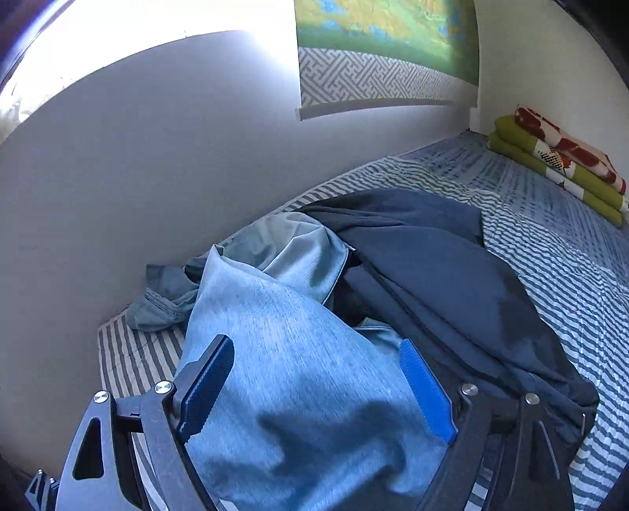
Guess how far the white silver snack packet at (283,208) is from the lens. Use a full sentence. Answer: The camera can't see the white silver snack packet from here.
